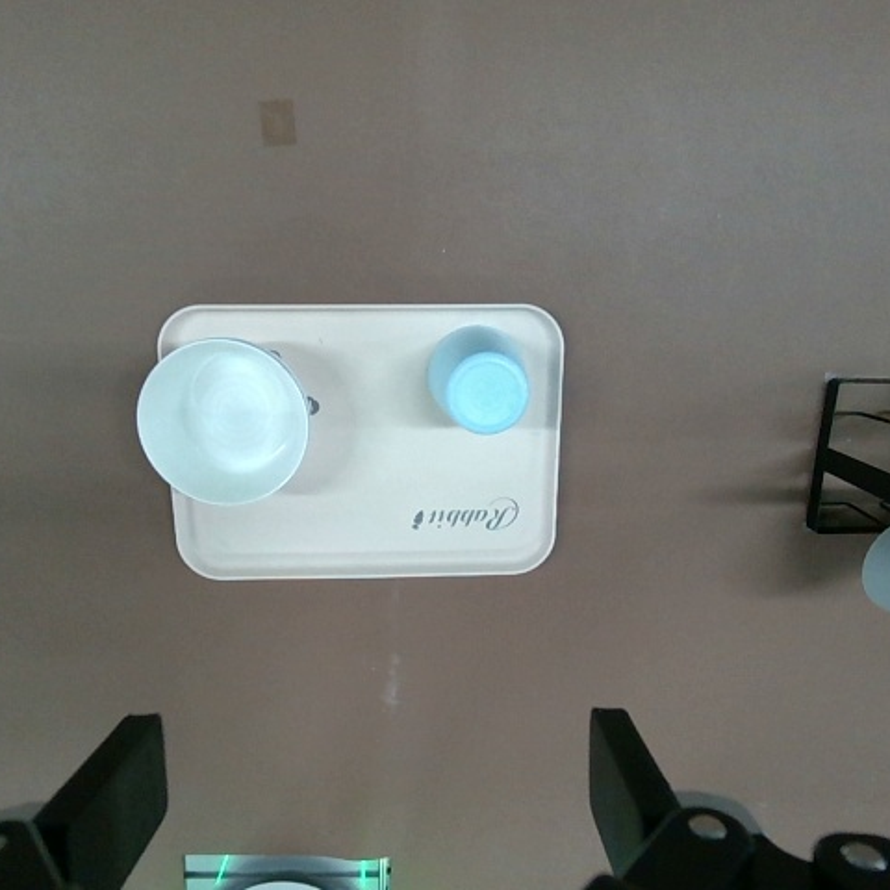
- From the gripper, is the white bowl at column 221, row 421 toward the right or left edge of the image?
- Left
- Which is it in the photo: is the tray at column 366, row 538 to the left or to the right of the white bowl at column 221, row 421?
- Right
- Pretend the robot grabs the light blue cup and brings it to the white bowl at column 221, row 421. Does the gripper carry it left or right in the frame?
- Left
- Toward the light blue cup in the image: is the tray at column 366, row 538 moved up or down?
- Up
